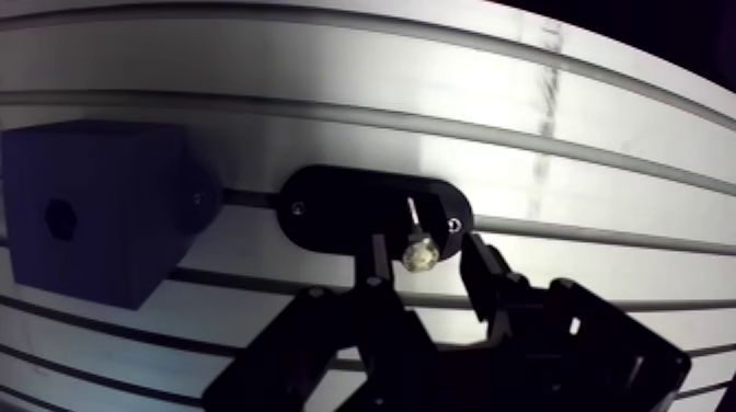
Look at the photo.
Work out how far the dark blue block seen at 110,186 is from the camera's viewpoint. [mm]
approx. 147 millimeters
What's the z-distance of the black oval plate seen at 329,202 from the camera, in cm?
approx. 21.3 centimeters
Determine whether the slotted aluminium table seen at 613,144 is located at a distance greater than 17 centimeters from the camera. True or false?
true
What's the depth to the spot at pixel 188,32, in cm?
approx. 19.8 centimeters
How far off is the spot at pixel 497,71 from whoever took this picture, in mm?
approx. 209 millimeters
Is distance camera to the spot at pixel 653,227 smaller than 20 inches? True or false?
true
